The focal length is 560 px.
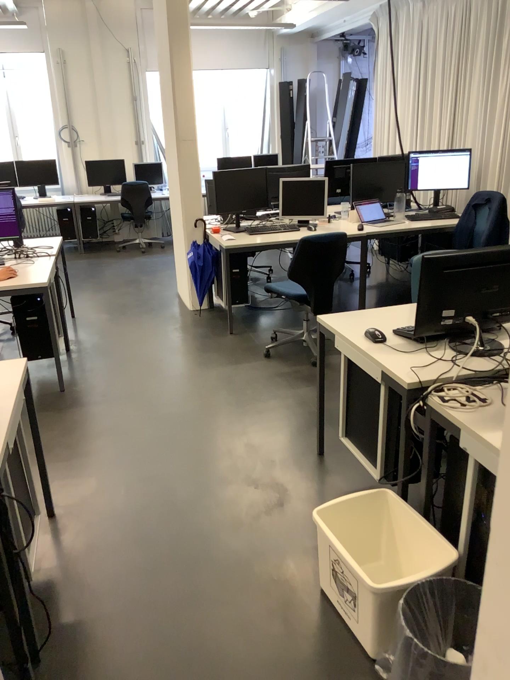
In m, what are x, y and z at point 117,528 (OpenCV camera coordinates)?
(-0.57, 0.82, 2.34)

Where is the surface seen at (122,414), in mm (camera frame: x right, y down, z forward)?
(-776, 482, 3316)

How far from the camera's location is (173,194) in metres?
4.95

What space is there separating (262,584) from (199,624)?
0.89 ft

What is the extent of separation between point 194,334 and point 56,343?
46.5 inches

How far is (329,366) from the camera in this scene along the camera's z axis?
2.57 metres

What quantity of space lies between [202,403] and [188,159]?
8.02 feet

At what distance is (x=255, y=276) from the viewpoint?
4.36 metres

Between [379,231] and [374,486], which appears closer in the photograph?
[374,486]

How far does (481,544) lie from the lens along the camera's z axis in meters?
1.78

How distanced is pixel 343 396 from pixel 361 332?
1.08 ft

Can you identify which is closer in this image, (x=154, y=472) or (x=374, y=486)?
(x=374, y=486)

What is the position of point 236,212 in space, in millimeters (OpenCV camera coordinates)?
(-154, -1056, 4953)

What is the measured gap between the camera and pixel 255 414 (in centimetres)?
327

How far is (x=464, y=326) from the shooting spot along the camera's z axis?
2244mm

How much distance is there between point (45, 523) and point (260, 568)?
100 cm

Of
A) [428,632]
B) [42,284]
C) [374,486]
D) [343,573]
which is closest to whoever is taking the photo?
[428,632]

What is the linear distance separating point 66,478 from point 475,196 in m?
3.82

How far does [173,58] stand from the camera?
4578mm

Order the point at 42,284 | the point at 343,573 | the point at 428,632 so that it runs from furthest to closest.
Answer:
the point at 42,284 > the point at 343,573 > the point at 428,632

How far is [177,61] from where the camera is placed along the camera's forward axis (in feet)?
15.0

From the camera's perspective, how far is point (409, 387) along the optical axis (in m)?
1.94
